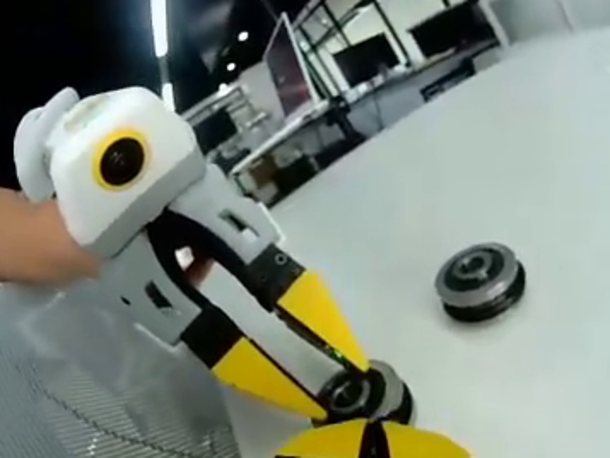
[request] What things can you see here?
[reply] Grippers, round metal parts, a table, an arm, monitors
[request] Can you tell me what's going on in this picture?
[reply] A white gripper with yellow fingertips is at a round metal part on a pale table, with another such part nearby and desks with monitors in the background.
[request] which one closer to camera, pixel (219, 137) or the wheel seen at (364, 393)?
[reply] the wheel seen at (364, 393)
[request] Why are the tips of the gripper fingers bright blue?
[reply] The gripper's fingertips are actually yellow, not blue.
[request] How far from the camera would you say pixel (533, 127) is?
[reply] 0.307 m
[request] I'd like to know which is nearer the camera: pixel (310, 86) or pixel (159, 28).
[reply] pixel (310, 86)
